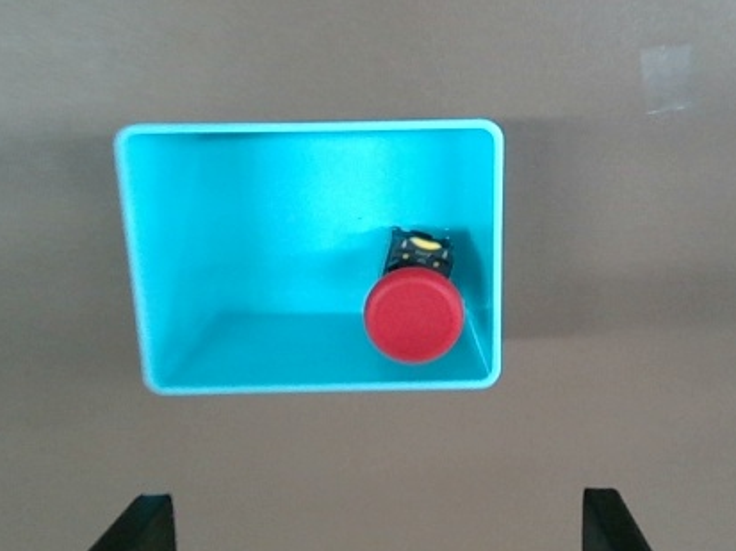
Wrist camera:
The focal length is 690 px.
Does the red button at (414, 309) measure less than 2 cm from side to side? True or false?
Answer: False
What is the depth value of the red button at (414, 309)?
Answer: From the viewpoint of this photo, the red button at (414, 309) is 26.2 cm away.
